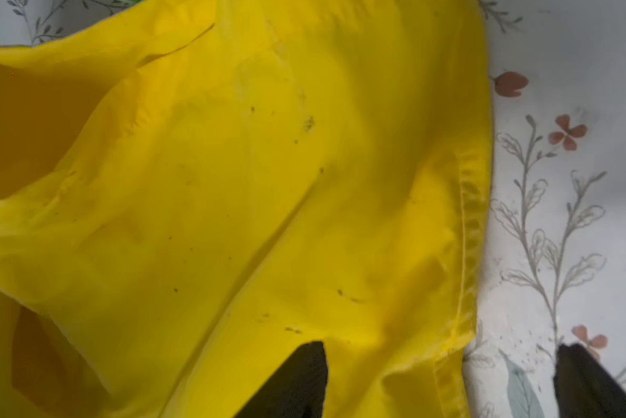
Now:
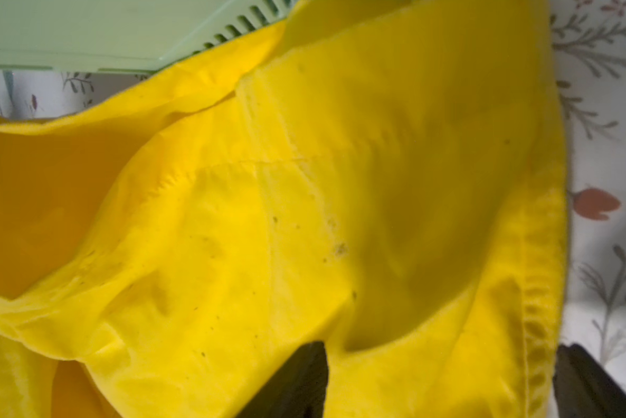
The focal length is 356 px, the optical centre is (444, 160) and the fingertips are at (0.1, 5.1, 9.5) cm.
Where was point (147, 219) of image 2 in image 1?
[122, 157]
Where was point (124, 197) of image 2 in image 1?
[102, 127]
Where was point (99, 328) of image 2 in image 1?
[68, 270]
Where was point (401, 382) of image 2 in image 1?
[362, 238]
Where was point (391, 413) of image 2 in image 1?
[355, 271]
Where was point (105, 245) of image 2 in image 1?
[84, 170]
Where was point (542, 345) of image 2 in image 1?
[475, 199]
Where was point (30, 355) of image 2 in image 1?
out of view
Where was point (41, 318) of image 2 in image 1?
[11, 255]
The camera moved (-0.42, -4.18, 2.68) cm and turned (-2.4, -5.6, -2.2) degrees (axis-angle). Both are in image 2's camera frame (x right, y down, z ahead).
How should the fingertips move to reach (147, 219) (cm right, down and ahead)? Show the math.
Match in image 1: (122, 157)
Lens distortion: small
Corrected for the turn = (122, 157) rotated by (2.4, 5.6, 2.2) degrees = (180, 132)
Shift in y = 132 - 219 = -87 px
Pixels from centre = 132 - 160 = -28 px
Depth = (focal length * move down - pixels from centre * move ahead) / shift = (356 * (-4.18) - (-28) * 2.68) / (-87) = (-1488.08 - (-75.04)) / (-87) = -1413.04 / (-87) = 16.2 cm
Right of the camera: about -13.5 cm
Down from the camera: about 2.5 cm
Offset = (right, down, depth) - fingertips = (-13.5, 2.5, 16.2) - (0.1, 5.1, 9.5) = (-13.6, -2.6, 6.7) cm
Between the fingers? no
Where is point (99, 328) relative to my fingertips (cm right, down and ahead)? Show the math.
Match in image 1: (68, 270)
Lens distortion: small
Corrected for the turn = (68, 270) rotated by (2.4, 5.6, 2.2) degrees = (135, 232)
Shift in y = 232 - 328 = -96 px
Pixels from centre = 232 - 160 = 72 px
Depth = (focal length * move down - pixels from centre * move ahead) / shift = (356 * (-4.18) - 72 * 2.68) / (-96) = (-1488.08 - 192.96) / (-96) = -1681.04 / (-96) = 17.5 cm
Right of the camera: about -17.0 cm
Down from the camera: about 7.8 cm
Offset = (right, down, depth) - fingertips = (-17.0, 7.8, 17.5) - (0.1, 5.1, 9.5) = (-17.1, 2.7, 8.0) cm
Between the fingers? no
